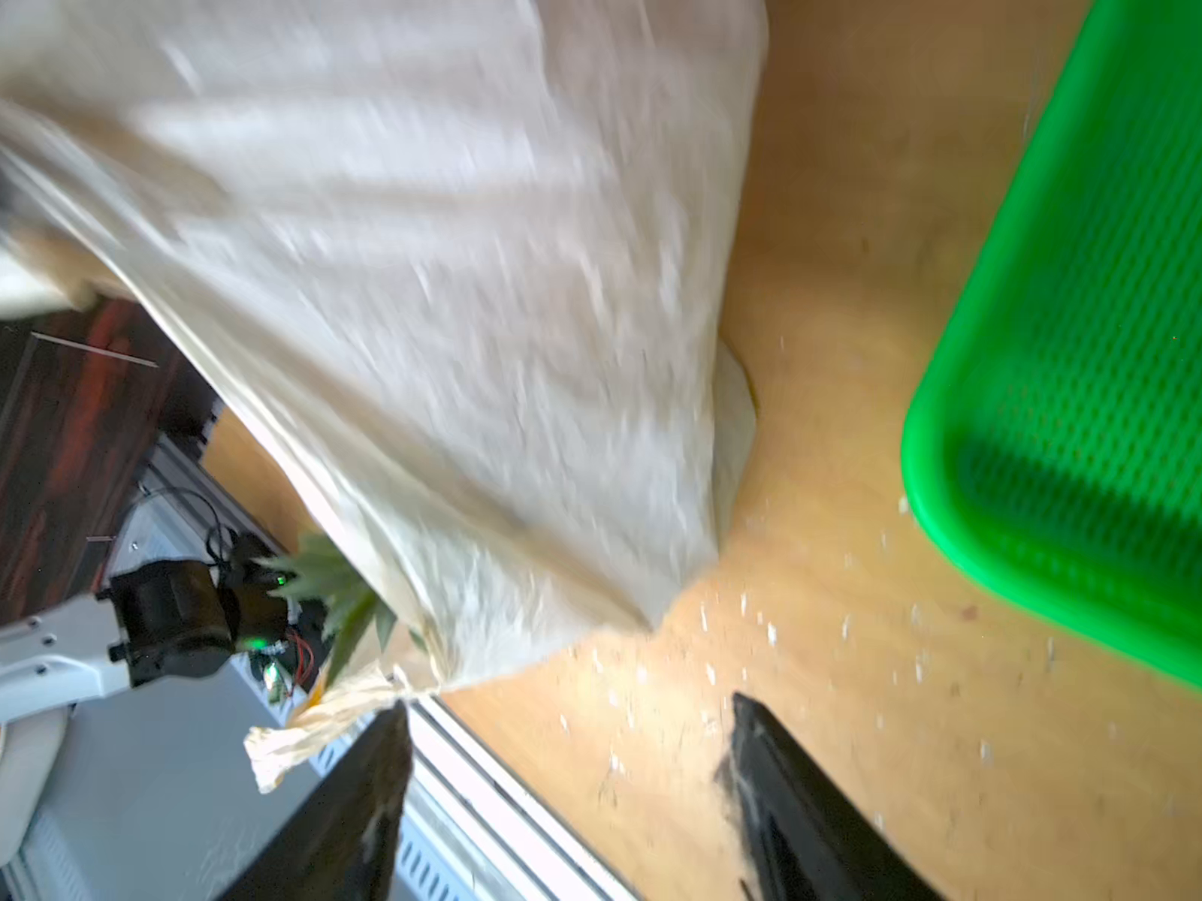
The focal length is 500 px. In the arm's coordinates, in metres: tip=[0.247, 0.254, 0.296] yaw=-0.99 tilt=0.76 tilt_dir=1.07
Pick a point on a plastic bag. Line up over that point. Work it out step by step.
Plastic bag: pixel (411, 208)
Spot straight below the gripper: (727, 603)
Gap right in the image ≈ -0.051 m
Gap up in the image ≈ 0.122 m
Image right, in the arm's axes = (cos(yaw), sin(yaw)) = (cos(-0.99), sin(-0.99)) = (0.549, -0.836)
Image up, in the arm's axes = (-sin(yaw), cos(yaw)) = (0.836, 0.549)
Move = gap right × image right + gap up × image up = -0.051 × (0.549, -0.836) + 0.122 × (0.836, 0.549) = (0.074, 0.110) m
Target = tip + move = (0.247, 0.254) + (0.074, 0.110) = (0.321, 0.364) m
Distance to move = √(0.074² + 0.110²) = 0.133 m
Lined up to begin with (within 0.02 m)? 0.133 ≥ 0.02, so no
